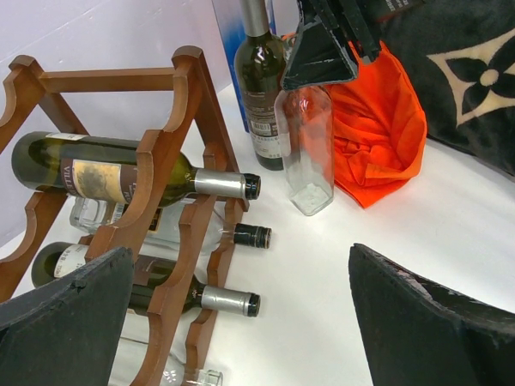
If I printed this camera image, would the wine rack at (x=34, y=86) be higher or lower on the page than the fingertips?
In the camera image, the wine rack at (x=34, y=86) appears higher than the fingertips.

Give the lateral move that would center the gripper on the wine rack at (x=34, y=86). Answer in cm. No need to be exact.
Probably 24 cm left.

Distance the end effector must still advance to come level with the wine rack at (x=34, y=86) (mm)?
298 mm ahead.

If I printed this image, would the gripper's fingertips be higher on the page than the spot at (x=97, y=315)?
Yes.

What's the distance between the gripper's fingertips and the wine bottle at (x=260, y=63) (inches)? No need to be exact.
That's about 14 in.

